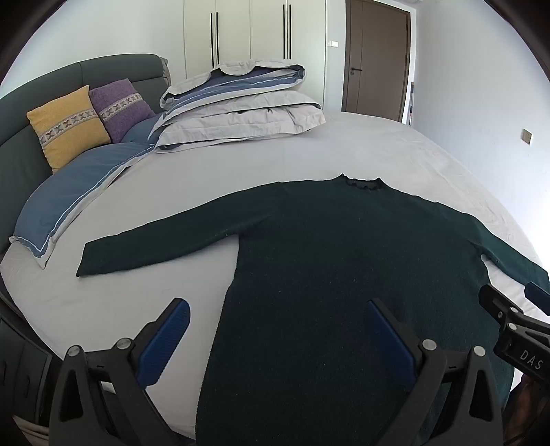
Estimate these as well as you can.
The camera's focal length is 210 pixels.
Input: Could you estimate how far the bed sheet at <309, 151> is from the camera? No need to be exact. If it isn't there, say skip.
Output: About 67 centimetres
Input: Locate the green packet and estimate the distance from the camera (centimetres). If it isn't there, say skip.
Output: skip
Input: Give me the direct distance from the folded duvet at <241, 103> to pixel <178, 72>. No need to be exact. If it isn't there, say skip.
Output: About 189 centimetres
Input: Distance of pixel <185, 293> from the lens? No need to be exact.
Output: About 28 centimetres
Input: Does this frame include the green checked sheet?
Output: Nope
